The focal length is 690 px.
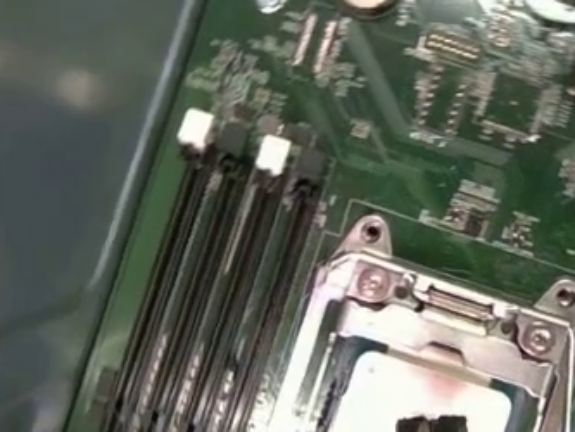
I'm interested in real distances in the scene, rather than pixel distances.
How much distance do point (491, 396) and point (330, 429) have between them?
0.143 feet

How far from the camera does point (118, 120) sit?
172mm

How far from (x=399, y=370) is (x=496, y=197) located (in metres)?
0.053

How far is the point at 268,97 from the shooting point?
191 millimetres

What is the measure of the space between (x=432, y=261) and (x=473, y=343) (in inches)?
0.96

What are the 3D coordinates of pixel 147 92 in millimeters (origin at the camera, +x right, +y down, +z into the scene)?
(-36, -32, 183)

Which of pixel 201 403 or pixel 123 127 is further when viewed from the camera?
pixel 201 403

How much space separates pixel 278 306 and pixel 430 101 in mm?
70

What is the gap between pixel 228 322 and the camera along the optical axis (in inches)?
7.63

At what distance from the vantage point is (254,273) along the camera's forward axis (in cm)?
19.2

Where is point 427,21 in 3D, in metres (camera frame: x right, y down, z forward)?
(0.039, -0.054, 0.183)

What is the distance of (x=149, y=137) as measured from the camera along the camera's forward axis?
0.191 meters

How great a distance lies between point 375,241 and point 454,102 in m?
0.044

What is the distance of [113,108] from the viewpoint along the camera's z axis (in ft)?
0.546

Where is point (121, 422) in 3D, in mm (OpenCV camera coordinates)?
(-45, 57, 200)

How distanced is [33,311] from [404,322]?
0.090m

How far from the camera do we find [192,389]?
19.7 cm

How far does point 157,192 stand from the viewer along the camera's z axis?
0.641 feet

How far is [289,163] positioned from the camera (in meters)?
0.180
